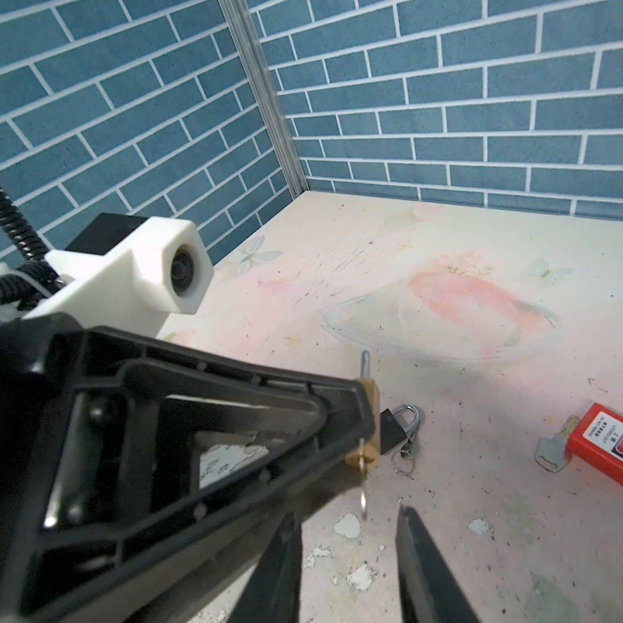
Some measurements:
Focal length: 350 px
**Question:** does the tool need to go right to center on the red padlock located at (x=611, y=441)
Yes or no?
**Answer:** yes

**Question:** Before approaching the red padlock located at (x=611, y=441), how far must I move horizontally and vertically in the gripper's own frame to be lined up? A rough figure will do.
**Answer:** right: 20 cm; down: 10 cm

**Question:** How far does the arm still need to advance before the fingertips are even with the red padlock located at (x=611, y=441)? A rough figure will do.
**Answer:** 13 cm

